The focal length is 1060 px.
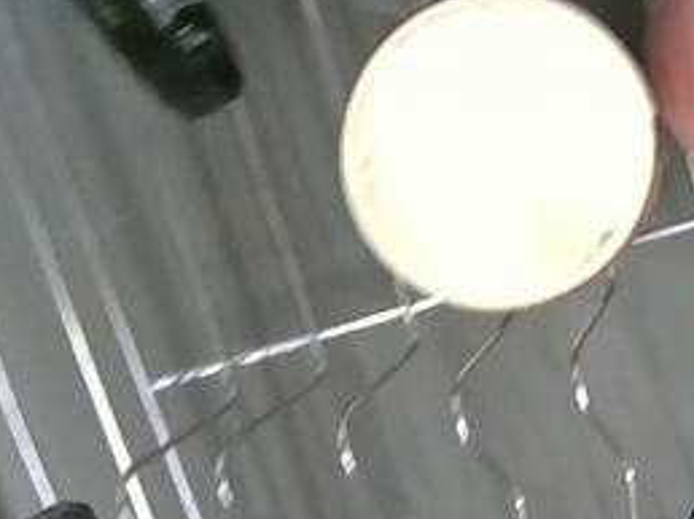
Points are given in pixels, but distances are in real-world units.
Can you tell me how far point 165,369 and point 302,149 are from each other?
0.088m

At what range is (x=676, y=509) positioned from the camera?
13.06 inches

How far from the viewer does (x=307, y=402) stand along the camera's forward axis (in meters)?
0.352

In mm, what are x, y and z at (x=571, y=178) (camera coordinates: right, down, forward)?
(46, -16, 214)

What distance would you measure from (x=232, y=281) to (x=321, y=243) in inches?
1.29

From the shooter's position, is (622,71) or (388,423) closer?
(622,71)

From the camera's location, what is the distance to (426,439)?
345mm

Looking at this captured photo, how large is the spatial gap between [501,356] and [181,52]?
14.0 cm

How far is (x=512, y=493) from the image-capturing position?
34.1 centimetres

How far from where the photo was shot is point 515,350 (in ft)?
1.102

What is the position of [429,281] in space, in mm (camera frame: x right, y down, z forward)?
(18, 5, 223)

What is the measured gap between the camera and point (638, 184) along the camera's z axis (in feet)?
0.697

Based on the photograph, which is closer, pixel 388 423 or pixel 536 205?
pixel 536 205

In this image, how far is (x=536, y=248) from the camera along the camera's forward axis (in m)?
0.217

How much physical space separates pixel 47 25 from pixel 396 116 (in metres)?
0.174

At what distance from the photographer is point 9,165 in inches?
14.16

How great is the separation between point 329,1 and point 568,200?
0.145 meters

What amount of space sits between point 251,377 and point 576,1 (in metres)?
0.158

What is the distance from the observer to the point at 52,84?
35.5 centimetres

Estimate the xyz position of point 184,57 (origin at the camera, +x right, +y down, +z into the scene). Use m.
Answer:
(-0.039, -0.049, 0.268)
